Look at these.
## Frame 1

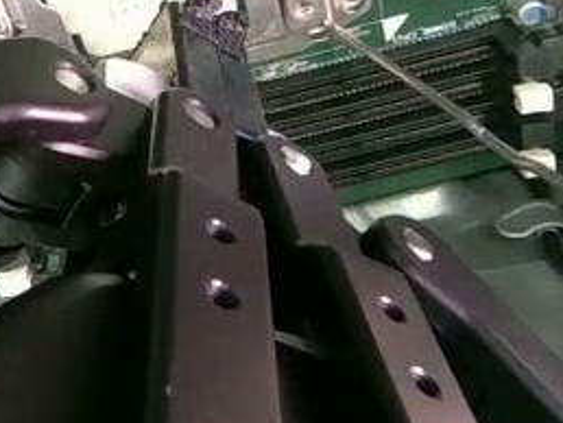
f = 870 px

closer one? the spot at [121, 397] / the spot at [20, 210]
The spot at [121, 397].
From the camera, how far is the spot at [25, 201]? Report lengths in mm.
106 millimeters.
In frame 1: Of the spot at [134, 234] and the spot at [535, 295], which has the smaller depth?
The spot at [134, 234].
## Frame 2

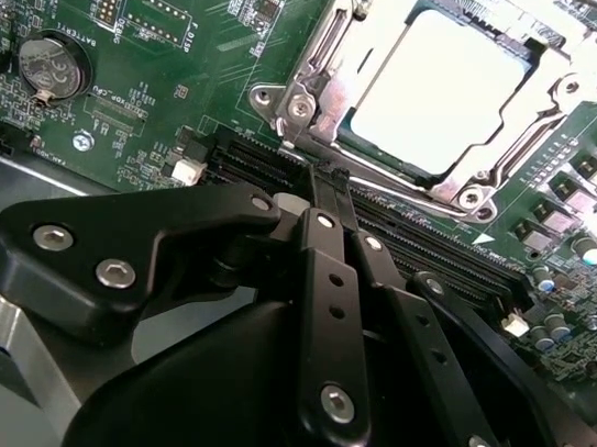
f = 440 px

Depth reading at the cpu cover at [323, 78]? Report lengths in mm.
136 millimeters.
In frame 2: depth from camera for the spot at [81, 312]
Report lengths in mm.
66 millimeters.
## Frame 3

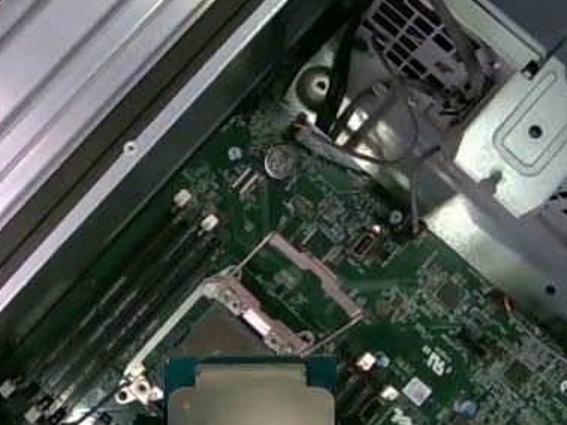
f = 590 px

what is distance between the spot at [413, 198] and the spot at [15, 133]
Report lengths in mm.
242 millimeters.
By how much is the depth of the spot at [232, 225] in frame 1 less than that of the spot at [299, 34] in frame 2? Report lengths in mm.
37 millimeters.
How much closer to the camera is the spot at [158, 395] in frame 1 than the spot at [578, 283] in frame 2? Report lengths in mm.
117 millimeters.
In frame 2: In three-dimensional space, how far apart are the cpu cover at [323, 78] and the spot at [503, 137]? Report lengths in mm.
63 millimeters.
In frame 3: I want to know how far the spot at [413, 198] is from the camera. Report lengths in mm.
308 millimeters.
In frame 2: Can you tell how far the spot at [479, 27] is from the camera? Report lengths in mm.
126 millimeters.
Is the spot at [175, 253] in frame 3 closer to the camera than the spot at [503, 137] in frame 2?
Nope.
